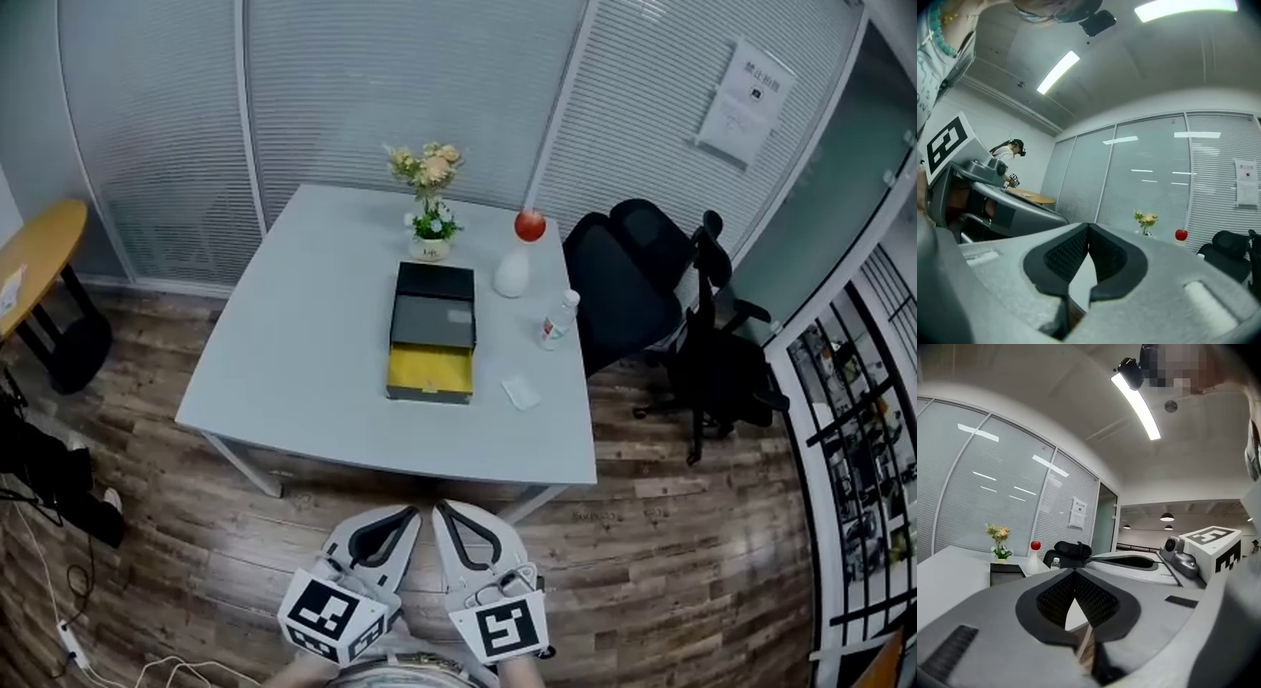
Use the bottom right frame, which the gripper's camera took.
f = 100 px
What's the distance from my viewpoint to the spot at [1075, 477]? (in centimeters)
The camera is 168.3 cm from the spot at [1075, 477].

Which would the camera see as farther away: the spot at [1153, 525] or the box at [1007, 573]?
The spot at [1153, 525].

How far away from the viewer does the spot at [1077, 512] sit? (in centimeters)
167.4 cm or so.

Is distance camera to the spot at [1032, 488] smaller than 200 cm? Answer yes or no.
Yes.

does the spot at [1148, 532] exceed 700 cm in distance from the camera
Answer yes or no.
No.

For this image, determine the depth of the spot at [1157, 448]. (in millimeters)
I'd say 2200 mm.

